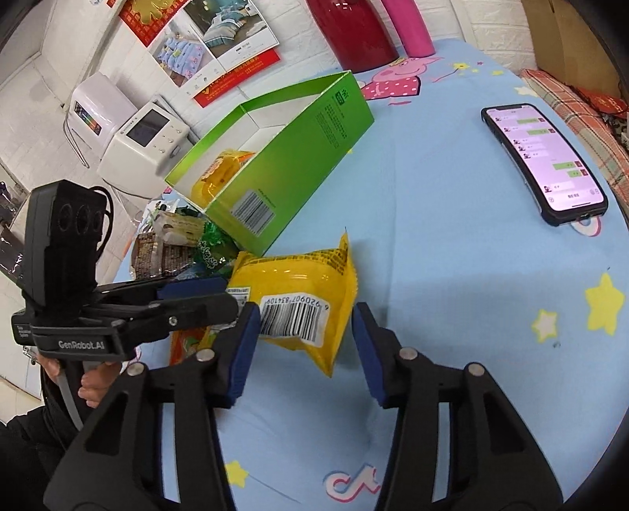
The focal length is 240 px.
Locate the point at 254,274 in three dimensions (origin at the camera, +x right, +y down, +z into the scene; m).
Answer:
(-0.030, 0.017, 0.148)

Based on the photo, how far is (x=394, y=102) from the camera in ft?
0.842

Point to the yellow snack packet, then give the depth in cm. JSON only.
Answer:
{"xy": [302, 291], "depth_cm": 12.7}

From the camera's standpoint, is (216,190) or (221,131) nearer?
(216,190)

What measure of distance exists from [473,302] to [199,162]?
44.4cm

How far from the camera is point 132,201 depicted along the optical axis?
0.936 metres

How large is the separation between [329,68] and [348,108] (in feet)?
1.457

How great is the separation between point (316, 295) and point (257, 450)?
11.5 cm

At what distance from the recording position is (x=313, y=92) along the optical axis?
272 mm

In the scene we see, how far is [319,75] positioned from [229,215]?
54.5 centimetres

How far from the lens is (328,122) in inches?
8.30

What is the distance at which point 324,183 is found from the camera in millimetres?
229

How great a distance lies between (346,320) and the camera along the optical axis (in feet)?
0.401

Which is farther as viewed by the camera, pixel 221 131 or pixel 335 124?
pixel 221 131

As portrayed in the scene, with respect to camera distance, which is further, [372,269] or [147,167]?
[147,167]

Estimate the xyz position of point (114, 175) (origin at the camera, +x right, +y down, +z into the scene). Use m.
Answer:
(-0.810, -0.309, 0.767)

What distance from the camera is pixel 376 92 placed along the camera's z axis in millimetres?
299

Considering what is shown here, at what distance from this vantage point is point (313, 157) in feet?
0.701

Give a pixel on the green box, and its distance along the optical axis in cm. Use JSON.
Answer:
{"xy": [298, 157], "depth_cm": 20.2}

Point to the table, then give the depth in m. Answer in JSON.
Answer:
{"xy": [451, 275], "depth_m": 0.121}
